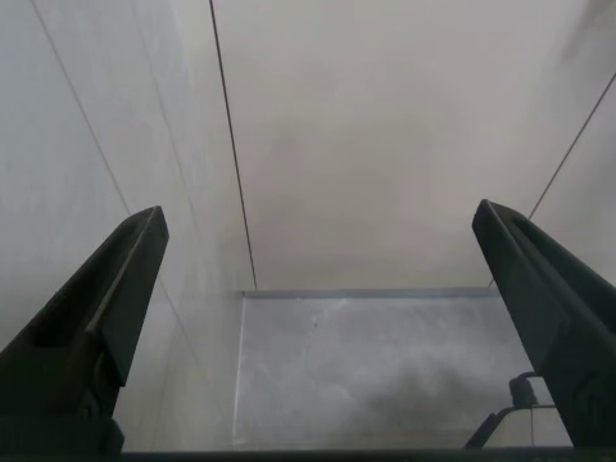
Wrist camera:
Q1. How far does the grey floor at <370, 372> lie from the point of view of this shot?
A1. about 0.752 m

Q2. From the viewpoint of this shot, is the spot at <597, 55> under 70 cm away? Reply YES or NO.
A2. YES

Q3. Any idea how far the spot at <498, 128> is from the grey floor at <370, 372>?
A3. about 0.462 m

